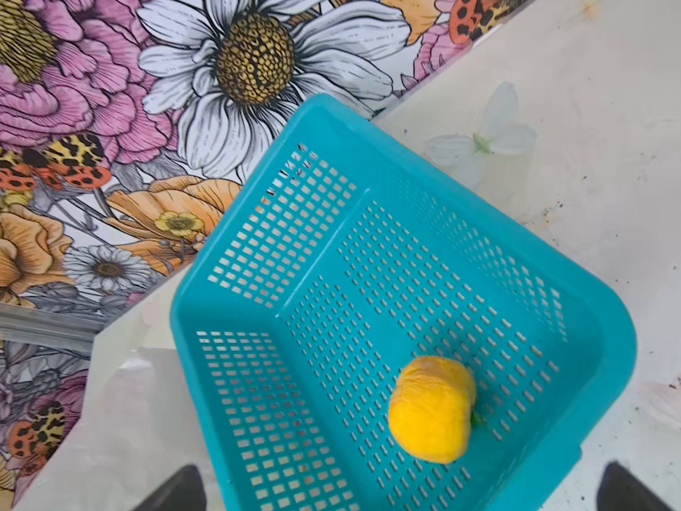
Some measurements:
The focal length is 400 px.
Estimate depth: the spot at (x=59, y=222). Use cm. 62.2
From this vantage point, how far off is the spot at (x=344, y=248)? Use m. 0.450
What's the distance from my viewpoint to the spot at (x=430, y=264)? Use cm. 36.8
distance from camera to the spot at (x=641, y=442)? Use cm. 22.3
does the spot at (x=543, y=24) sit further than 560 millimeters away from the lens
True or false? False
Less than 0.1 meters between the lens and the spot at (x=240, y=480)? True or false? False
